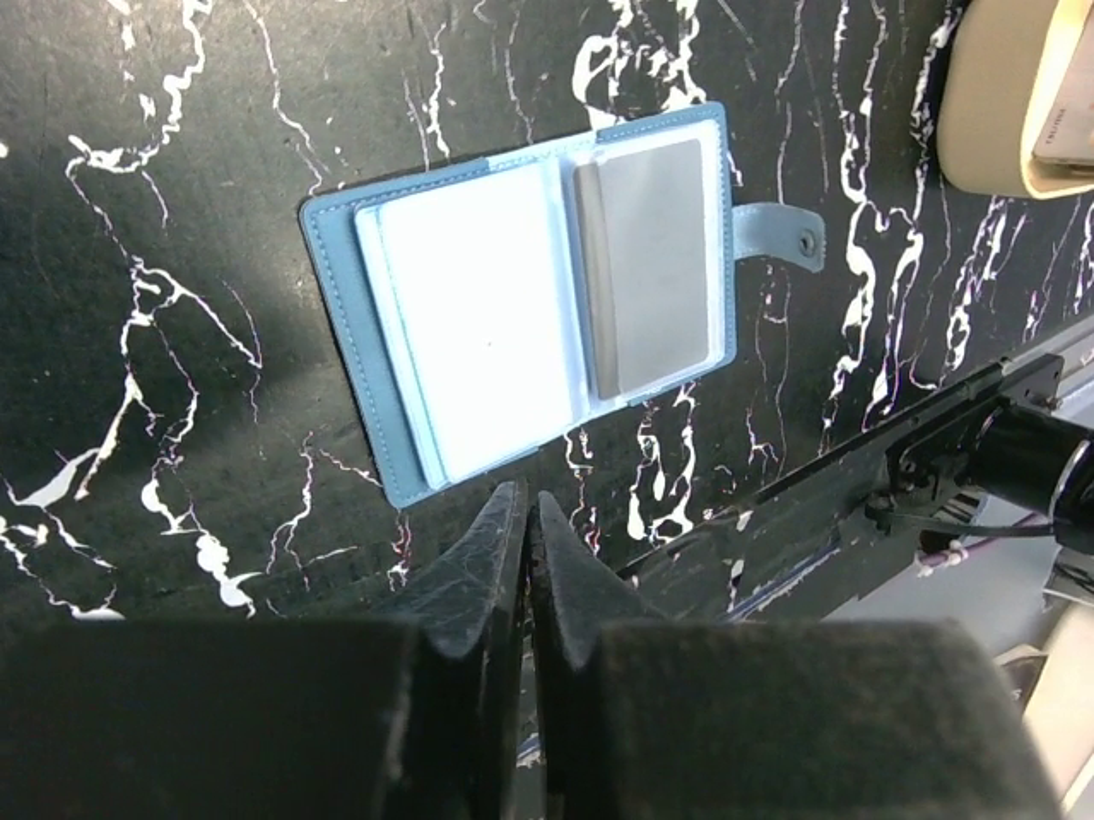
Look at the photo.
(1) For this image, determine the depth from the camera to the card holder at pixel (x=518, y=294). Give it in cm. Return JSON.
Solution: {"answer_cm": 21.7}
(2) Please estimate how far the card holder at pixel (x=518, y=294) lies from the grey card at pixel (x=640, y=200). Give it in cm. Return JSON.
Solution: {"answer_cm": 5.5}
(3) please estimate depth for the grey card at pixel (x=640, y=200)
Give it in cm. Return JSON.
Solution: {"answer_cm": 22.9}
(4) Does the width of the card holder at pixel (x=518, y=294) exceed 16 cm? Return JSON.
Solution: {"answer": false}
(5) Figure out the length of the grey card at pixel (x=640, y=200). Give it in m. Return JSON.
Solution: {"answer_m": 0.085}
